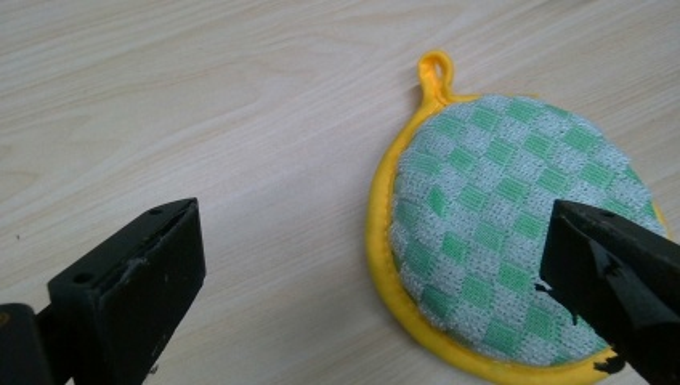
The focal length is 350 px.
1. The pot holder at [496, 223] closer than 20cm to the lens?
Yes.
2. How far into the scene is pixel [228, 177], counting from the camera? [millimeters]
~169mm.
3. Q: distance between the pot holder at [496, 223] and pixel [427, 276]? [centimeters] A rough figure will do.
~3cm.
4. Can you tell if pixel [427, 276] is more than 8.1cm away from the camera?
Yes.
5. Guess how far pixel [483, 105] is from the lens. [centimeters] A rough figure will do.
~15cm.
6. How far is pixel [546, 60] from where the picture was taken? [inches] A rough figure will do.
~7in.
